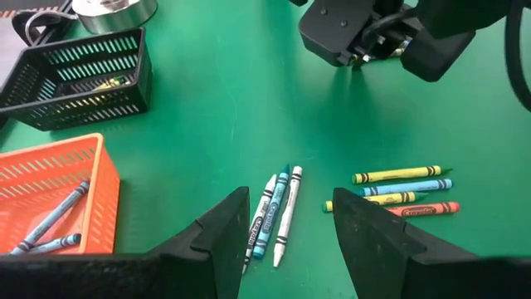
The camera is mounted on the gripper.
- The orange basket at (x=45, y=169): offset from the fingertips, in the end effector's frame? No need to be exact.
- left 0.22 meters, down 0.05 meters, forward 0.13 meters
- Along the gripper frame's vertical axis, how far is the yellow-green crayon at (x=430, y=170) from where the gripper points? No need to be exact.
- down 0.04 meters
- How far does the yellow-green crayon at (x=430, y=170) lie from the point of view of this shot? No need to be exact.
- 0.24 meters
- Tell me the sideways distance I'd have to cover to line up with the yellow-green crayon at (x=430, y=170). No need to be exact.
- right 0.14 meters
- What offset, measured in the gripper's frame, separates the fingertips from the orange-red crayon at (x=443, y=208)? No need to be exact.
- right 0.14 meters, down 0.07 meters, forward 0.10 meters
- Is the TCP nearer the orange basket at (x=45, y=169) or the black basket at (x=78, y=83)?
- the orange basket
